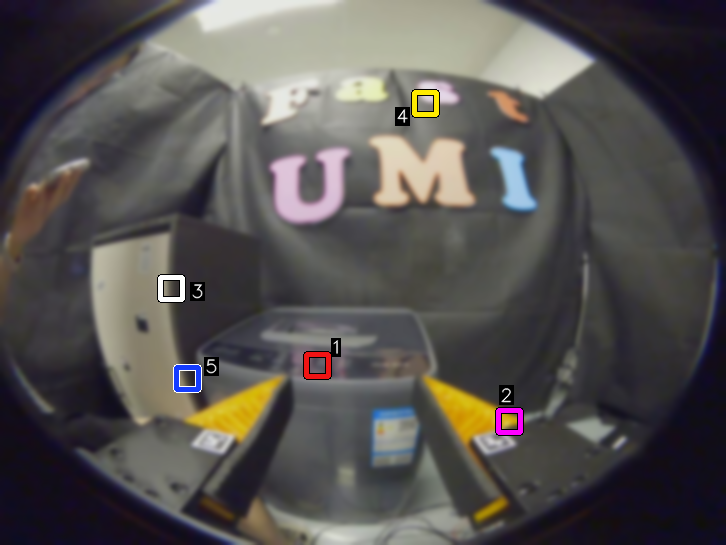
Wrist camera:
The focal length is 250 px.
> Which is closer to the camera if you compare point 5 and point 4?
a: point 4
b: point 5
b
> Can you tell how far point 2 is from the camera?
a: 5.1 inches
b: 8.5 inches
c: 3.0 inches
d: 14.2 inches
c
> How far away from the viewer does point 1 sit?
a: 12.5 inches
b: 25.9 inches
a
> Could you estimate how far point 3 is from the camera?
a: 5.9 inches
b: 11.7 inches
b
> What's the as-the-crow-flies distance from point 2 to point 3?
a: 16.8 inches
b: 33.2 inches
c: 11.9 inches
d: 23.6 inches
a
